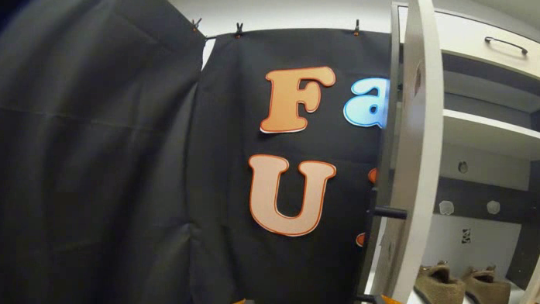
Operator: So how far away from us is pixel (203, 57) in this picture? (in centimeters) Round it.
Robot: The depth is 111 cm.
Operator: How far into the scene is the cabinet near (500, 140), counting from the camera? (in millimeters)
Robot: I'd say 410 mm.
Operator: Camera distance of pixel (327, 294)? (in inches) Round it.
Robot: Close to 30 in.
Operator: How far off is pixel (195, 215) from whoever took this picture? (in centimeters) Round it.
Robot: Its depth is about 92 cm.
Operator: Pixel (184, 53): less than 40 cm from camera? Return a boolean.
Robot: false
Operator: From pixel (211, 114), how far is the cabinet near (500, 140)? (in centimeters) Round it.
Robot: About 102 cm.
